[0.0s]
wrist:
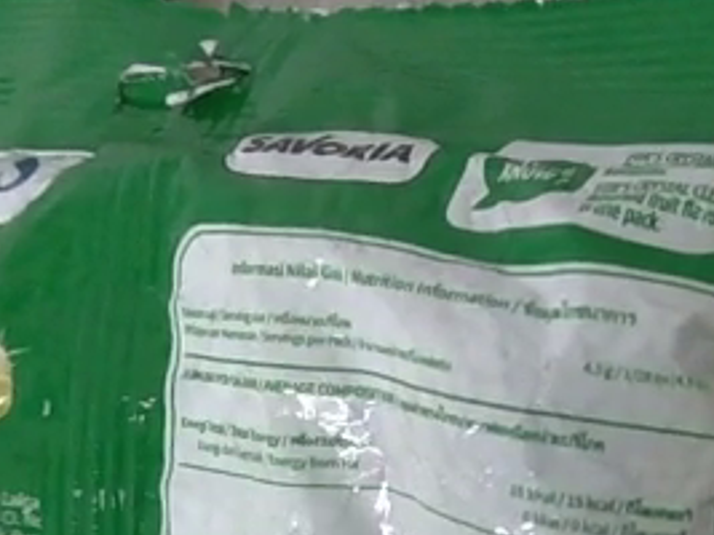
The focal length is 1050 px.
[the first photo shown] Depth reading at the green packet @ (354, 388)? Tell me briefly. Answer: Around 9.7 cm.
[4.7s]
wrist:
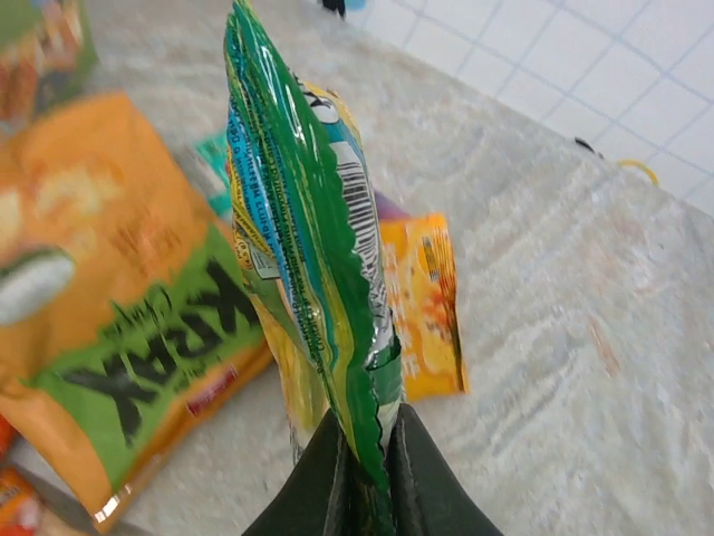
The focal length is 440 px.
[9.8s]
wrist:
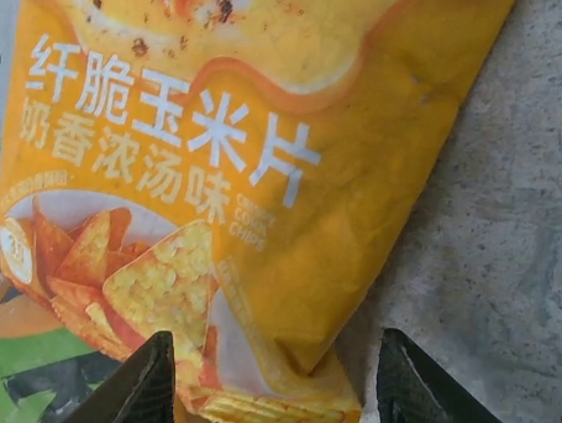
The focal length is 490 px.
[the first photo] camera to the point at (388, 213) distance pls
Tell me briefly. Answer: It's 10.0 cm away.
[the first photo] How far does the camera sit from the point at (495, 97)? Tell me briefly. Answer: 11.0 cm from the camera.
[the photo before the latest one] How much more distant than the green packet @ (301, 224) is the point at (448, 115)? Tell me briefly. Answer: About 43.2 cm.
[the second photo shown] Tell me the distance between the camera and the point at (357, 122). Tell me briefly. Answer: I'd say 44.4 cm.
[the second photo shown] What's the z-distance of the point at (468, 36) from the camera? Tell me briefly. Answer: Approximately 53.8 cm.
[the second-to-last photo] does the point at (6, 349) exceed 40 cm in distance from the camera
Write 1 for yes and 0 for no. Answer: 0
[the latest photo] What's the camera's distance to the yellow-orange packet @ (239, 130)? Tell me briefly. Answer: Roughly 10.0 cm from the viewpoint.
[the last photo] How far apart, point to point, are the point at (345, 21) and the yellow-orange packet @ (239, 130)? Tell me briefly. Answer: 3.0 cm or so.
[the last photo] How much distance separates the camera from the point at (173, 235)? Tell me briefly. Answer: The camera is 11.5 cm from the point at (173, 235).
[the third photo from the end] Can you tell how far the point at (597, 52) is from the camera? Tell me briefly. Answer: It's roughly 10.7 cm from the lens.
